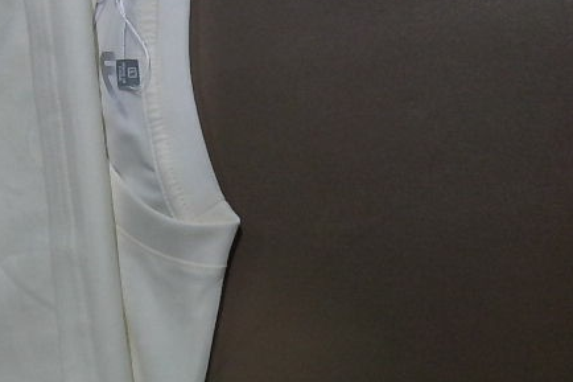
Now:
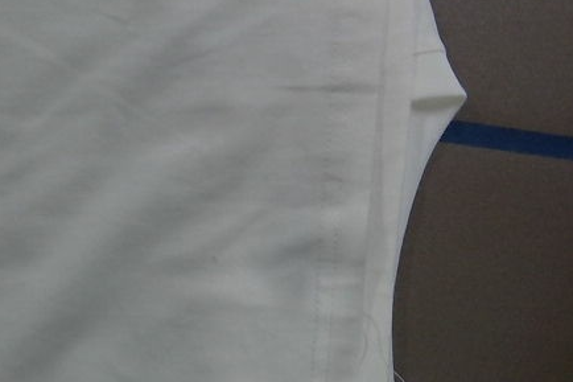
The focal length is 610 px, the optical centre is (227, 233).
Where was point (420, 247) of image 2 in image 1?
[201, 20]
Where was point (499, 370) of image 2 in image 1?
[289, 102]
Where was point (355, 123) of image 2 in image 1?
out of view
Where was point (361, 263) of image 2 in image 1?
[156, 49]
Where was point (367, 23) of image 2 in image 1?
out of view
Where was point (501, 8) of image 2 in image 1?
out of view
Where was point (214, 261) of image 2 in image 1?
[55, 85]
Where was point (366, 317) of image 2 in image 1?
[170, 92]
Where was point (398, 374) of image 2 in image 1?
[205, 131]
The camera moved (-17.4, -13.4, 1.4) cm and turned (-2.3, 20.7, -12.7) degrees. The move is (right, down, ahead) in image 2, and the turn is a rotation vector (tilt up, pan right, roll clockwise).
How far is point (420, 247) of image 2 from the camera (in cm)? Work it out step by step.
In image 1: (201, 20)
Lens distortion: small
Without the rotation = (201, 20) rotated by (2.3, -20.7, 12.7) degrees = (23, -51)
Disparity in x = 23 − 420 = -397 px
Pixels from centre = 23 − 227 = -204 px
Depth = (focal length × move right − pixels from centre × move ahead) ÷ disparity = (610 × (-17.4) − (-204) × 1.4) ÷ (-397) = (-10614 − (-285.6)) ÷ (-397) = -10328.4 ÷ (-397) = 26.0 cm
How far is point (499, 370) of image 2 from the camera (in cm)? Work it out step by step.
In image 1: (289, 102)
Lens distortion: small
Without the rotation = (289, 102) rotated by (2.3, -20.7, 12.7) degrees = (98, 66)
Disparity in x = 98 − 499 = -401 px
Pixels from centre = 98 − 227 = -129 px
Depth = (focal length × move right − pixels from centre × move ahead) ÷ disparity = (610 × (-17.4) − (-129) × 1.4) ÷ (-401) = (-10614 − (-180.6)) ÷ (-401) = -10433.4 ÷ (-401) = 26.0 cm
